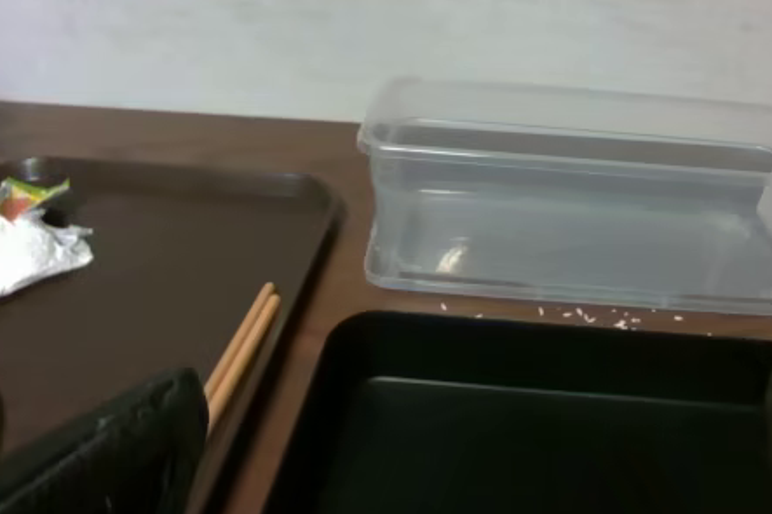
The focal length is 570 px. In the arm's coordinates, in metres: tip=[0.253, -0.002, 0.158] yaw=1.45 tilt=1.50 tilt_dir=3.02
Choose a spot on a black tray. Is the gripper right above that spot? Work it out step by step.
Black tray: pixel (480, 419)
Spot straight below the gripper: below the picture
Gap right in the picture ~ 0.009 m
Gap up in the picture ~ 0.137 m
Picture right, in the arm's axes = (cos(yaw), sin(yaw)) = (cos(1.45), sin(1.45)) = (0.121, 0.993)
Picture up, in the arm's axes = (-sin(yaw), cos(yaw)) = (-0.993, 0.121)
Move = gap right * picture right + gap up * picture up = 0.009 * (0.121, 0.993) + 0.137 * (-0.993, 0.121) = (-0.135, 0.026) m
Goal = tip + move = (0.253, -0.002) + (-0.135, 0.026) = (0.118, 0.024) m
Length of the move = sqrt((-0.135)**2 + 0.026**2) = 0.137 m
Lined up (within 0.02 m)? 0.137 >= 0.02, so no
